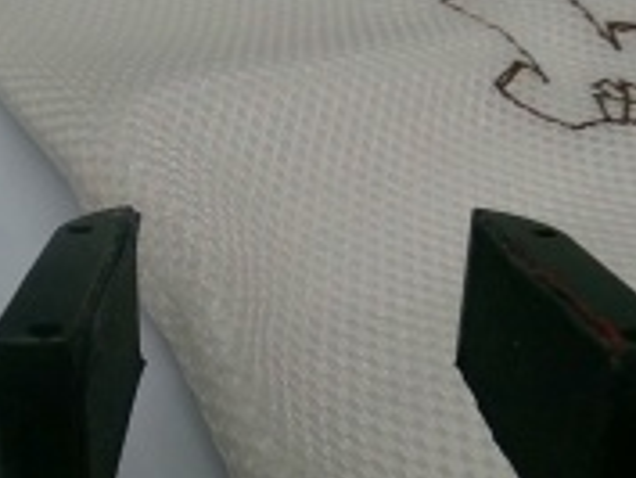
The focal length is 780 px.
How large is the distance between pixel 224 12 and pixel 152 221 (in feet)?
0.274

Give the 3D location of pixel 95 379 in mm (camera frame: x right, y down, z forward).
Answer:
(-22, 14, 75)

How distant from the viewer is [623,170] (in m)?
0.204

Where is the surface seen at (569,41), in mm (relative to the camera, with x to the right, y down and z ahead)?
(71, -56, 231)

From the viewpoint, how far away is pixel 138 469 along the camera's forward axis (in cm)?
14.6

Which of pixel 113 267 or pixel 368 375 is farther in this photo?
pixel 368 375

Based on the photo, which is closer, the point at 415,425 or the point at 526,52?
the point at 415,425

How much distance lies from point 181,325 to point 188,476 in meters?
0.031

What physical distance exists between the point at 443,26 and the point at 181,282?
116mm

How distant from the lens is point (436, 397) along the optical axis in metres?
0.163

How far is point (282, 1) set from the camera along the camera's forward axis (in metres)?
0.234

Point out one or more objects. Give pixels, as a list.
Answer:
- mesh [310,210]

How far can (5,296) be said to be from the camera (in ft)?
0.531

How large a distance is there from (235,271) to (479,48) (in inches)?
4.04

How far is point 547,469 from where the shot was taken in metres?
0.086

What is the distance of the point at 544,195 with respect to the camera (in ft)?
0.661

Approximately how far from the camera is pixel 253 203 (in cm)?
18.5

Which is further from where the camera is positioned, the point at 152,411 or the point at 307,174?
the point at 307,174
